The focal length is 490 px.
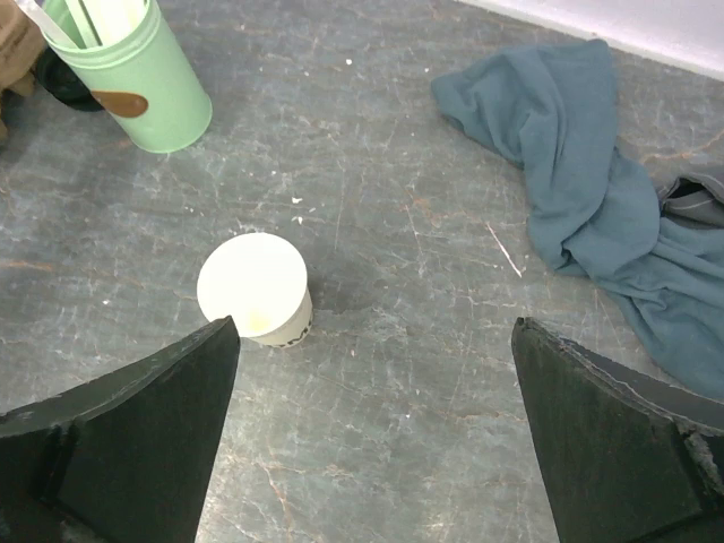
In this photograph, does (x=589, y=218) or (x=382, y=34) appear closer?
(x=589, y=218)

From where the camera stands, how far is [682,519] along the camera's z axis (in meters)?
0.066

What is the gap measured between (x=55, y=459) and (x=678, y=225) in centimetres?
52.3

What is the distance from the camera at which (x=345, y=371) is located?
0.475m

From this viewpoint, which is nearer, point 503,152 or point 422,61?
point 503,152

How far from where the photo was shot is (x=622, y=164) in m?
0.510

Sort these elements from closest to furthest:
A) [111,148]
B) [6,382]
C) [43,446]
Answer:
[43,446] → [6,382] → [111,148]

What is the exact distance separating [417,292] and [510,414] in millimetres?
146

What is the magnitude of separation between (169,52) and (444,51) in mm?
321

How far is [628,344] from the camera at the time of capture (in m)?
0.460

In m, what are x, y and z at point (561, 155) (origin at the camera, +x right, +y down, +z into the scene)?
(0.197, -0.114, 0.473)

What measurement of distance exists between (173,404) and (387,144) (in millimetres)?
499

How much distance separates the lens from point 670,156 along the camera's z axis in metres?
0.529

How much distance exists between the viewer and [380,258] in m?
0.514

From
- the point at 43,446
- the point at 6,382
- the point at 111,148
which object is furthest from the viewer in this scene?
the point at 111,148

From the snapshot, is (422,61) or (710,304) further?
(422,61)

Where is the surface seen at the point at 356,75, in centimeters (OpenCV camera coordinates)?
(-0.6, -24.3, 60.5)

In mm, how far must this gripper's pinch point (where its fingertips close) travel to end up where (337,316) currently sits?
348

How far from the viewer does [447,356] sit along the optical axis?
1.546 ft

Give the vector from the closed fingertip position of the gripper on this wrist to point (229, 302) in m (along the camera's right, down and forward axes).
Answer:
(-0.109, 0.007, 0.242)

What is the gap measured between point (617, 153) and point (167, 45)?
0.484 metres

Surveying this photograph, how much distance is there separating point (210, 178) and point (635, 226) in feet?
1.477

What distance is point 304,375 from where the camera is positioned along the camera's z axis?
0.477 m

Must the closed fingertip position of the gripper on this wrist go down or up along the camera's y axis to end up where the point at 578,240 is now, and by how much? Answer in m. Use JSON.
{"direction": "up", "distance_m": 0.047}

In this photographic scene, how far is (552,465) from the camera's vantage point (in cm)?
11.5

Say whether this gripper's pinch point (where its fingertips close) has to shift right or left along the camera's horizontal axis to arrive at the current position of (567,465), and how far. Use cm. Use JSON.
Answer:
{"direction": "right", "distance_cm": 4.2}

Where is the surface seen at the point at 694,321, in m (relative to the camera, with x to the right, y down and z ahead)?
(0.303, 0.046, 0.432)
